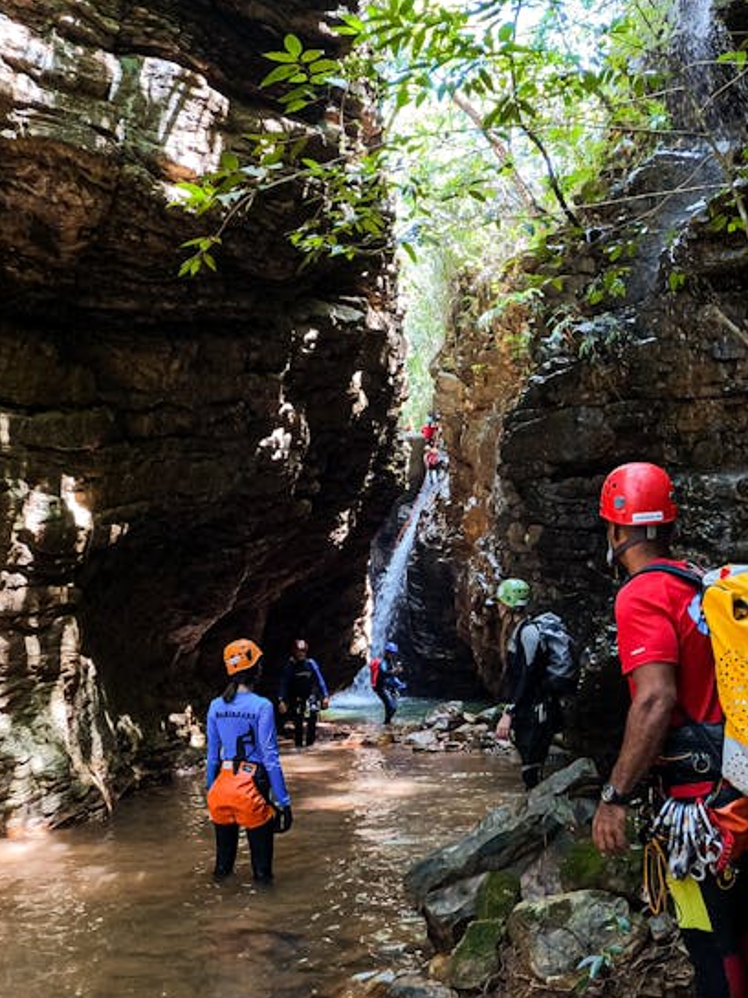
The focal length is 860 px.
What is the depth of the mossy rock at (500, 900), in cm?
485.2
